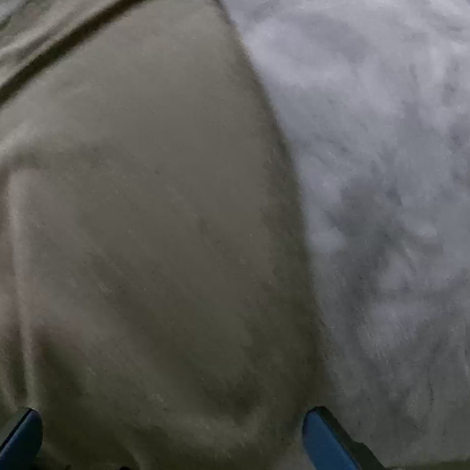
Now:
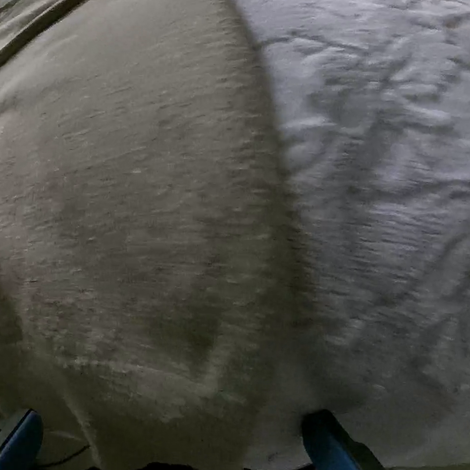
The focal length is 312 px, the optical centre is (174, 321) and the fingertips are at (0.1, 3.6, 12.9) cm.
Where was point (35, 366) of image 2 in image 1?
[95, 417]
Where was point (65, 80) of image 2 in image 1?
[90, 145]
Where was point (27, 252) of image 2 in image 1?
[80, 325]
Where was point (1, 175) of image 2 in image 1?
[33, 241]
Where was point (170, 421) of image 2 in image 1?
[218, 457]
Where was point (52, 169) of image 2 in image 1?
[93, 245]
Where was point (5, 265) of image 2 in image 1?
[57, 335]
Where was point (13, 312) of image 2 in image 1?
[70, 375]
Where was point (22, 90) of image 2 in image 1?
[39, 147]
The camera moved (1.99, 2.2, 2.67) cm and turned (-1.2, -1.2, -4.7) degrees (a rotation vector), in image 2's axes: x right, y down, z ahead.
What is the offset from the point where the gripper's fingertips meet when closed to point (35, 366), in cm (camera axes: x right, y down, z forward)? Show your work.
Match in image 1: (95, 417)
Lens distortion: too large to triangulate
Depth ≈ 12.0 cm
Right of the camera ≈ -5.8 cm
Down from the camera ≈ 1.9 cm
From the fingertips = (right, down, depth) − fingertips = (-5.8, 1.9, 12.0) − (0.1, 3.6, 12.9) = (-5.9, -1.7, -0.9) cm
Between the fingers? no
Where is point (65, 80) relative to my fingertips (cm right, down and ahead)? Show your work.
Match in image 1: (90, 145)
Lens distortion: too large to triangulate
Depth ≈ 11.2 cm
Right of the camera ≈ -5.4 cm
Down from the camera ≈ -11.9 cm
From the fingertips = (right, down, depth) − fingertips = (-5.4, -11.9, 11.2) − (0.1, 3.6, 12.9) = (-5.5, -15.5, -1.7) cm
Between the fingers? no
